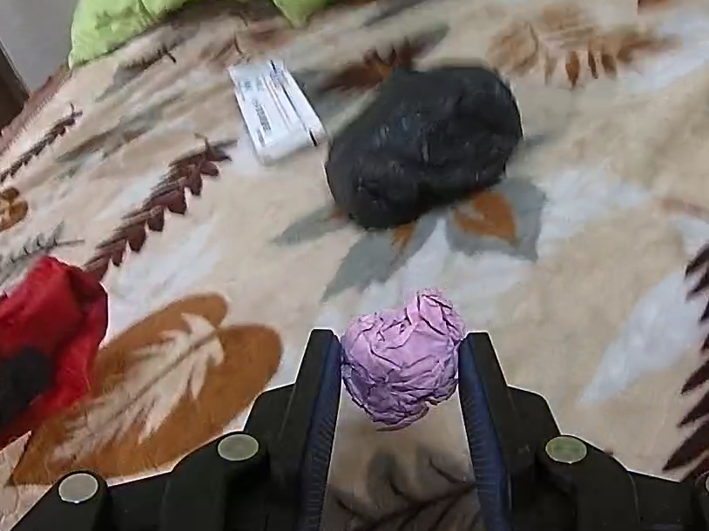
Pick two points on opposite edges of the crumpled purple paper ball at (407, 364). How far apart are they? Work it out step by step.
Real span ≈ 2.6 cm
Opposite edges: (386, 310), (427, 412)
Span in the image = √((427 − 386)² + (412 − 310)²) = 110 px
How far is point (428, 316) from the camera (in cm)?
12.4
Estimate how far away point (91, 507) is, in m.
0.061
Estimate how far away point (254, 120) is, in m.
0.401
